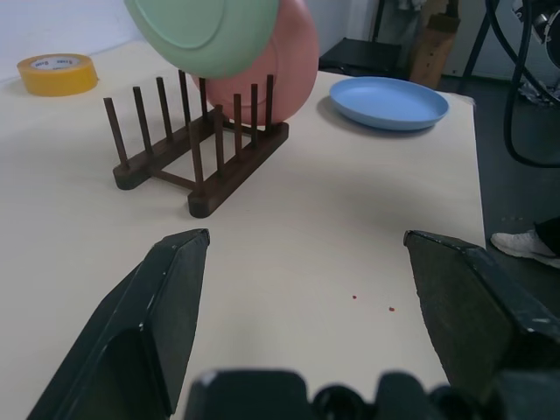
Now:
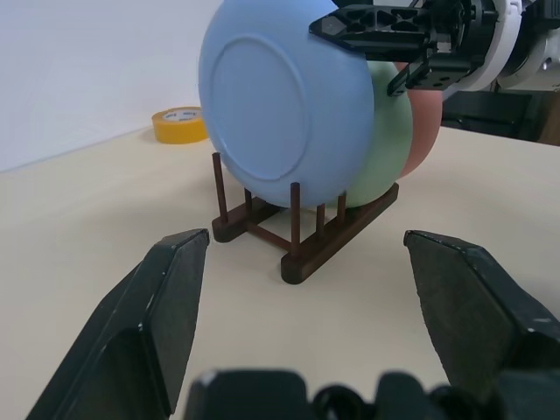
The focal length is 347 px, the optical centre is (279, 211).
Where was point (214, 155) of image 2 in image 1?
[106, 101]
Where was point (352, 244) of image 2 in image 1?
[251, 179]
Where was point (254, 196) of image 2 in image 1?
[154, 143]
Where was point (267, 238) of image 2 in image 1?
[171, 181]
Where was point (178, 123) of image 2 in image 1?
[52, 72]
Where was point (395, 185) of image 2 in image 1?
[285, 124]
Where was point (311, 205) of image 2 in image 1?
[210, 143]
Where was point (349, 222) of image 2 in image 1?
[247, 159]
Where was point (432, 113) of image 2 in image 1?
[311, 55]
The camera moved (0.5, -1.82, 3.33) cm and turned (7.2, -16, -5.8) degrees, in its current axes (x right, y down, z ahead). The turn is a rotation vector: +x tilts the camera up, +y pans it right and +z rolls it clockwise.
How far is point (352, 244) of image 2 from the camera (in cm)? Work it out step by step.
Same point in image 1: (251, 179)
Lens distortion: small
Corrected for the turn = (251, 179) rotated by (-7.2, 16, 5.8) degrees = (350, 225)
Parallax in y = 225 - 244 = -19 px
Pixels from centre = 225 - 211 = 14 px
Depth = (focal length × move down - pixels from centre × move ahead) / parallax = (347 × (-1.82) - 14 × 3.33) / (-19) = (-631.54 - 46.62) / (-19) = -678.16 / (-19) = 35.7 cm
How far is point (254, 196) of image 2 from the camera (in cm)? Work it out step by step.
Same point in image 1: (154, 143)
Lens distortion: small
Corrected for the turn = (154, 143) rotated by (-7.2, 16, 5.8) degrees = (262, 183)
Parallax in y = 183 - 196 = -13 px
Pixels from centre = 183 - 211 = -28 px
Depth = (focal length × move down - pixels from centre × move ahead) / parallax = (347 × (-1.82) - (-28) × 3.33) / (-13) = (-631.54 - (-93.24)) / (-13) = -538.3 / (-13) = 41.4 cm
